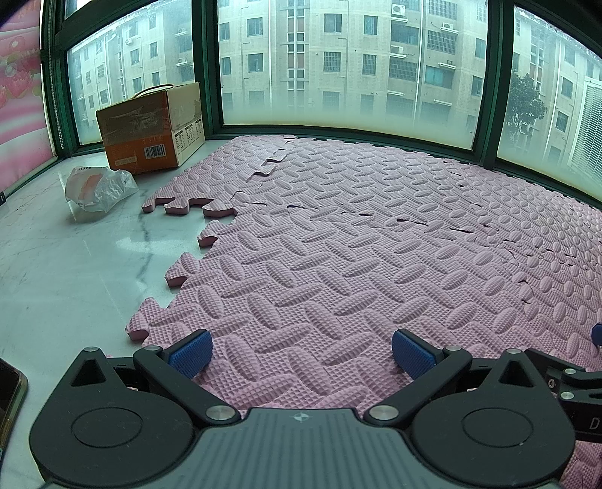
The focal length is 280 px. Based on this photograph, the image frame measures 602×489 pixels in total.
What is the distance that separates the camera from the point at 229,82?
1.702 feet

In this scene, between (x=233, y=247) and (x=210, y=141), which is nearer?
(x=233, y=247)

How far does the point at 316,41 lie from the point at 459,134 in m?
0.352

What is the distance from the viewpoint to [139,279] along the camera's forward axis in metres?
0.216

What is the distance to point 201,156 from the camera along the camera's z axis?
1.566 ft

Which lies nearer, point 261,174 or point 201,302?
point 201,302

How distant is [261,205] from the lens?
0.293 m

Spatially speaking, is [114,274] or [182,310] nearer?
[182,310]

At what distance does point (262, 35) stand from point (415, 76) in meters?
0.327

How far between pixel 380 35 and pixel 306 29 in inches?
5.90

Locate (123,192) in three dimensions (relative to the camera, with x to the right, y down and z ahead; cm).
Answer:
(-25.7, -10.5, 33.1)

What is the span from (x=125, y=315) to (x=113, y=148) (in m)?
0.383

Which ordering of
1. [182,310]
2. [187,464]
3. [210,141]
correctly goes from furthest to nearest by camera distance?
1. [210,141]
2. [182,310]
3. [187,464]

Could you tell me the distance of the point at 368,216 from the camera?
27.5 cm

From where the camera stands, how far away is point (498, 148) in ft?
1.501

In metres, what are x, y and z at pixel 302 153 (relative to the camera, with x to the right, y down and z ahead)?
(0.000, -0.180, 0.425)

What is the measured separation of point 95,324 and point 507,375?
0.847 feet

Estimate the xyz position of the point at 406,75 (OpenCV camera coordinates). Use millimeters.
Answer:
(206, -375, 430)

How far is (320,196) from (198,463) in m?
0.290

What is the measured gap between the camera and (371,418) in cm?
6.0

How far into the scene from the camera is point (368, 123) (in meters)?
0.518

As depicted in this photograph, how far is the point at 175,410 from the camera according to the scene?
59mm

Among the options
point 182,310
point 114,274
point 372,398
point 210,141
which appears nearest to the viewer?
point 372,398
